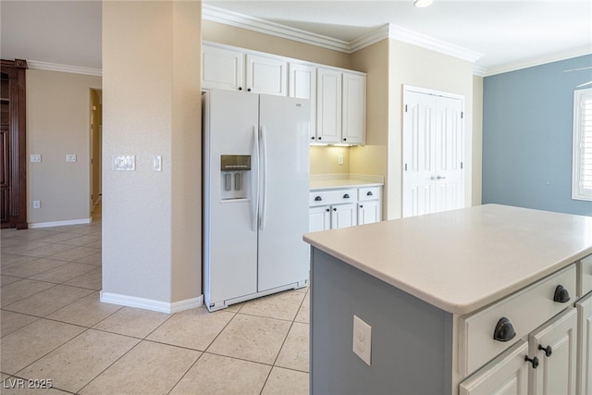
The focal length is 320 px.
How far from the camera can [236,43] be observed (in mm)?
3436

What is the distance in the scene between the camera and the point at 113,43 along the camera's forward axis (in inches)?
98.9

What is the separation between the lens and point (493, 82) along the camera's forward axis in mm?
5262

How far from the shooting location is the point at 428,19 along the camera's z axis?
136 inches

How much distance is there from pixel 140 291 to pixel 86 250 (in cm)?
213

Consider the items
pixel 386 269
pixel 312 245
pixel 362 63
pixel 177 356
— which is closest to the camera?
pixel 386 269

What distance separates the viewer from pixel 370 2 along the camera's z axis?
3090mm

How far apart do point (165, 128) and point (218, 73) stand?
3.13ft

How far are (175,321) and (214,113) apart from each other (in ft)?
5.14

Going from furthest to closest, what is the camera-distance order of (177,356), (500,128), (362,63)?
(500,128)
(362,63)
(177,356)

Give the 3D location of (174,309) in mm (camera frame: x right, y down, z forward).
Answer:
(-948, 872, 2521)

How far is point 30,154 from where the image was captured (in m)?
5.26

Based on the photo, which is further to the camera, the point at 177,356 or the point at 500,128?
the point at 500,128

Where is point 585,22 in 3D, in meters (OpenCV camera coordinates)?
(3.15, -1.90, 3.52)

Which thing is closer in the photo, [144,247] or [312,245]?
[312,245]

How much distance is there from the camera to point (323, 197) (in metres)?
3.28

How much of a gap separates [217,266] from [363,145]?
243 cm

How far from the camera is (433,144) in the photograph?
414 cm

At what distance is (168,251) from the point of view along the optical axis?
8.16ft

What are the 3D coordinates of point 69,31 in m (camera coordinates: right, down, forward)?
(-2.74, -2.01, 3.93)

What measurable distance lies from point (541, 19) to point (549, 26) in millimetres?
264

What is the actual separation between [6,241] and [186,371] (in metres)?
4.37

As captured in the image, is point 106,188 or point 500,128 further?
point 500,128
